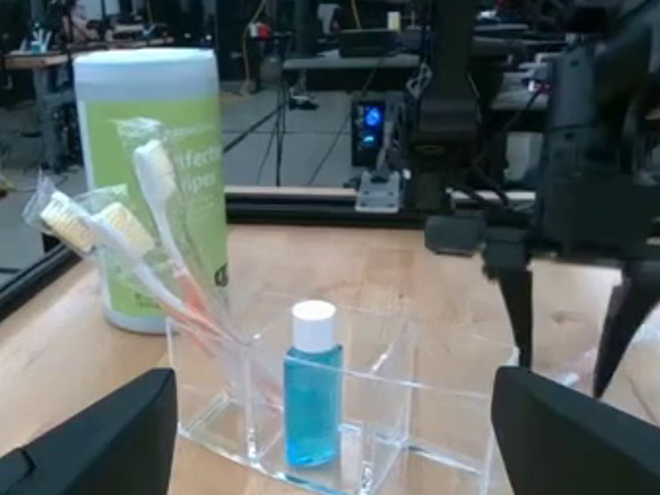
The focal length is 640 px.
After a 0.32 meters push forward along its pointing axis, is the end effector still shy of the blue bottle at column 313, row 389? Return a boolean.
False
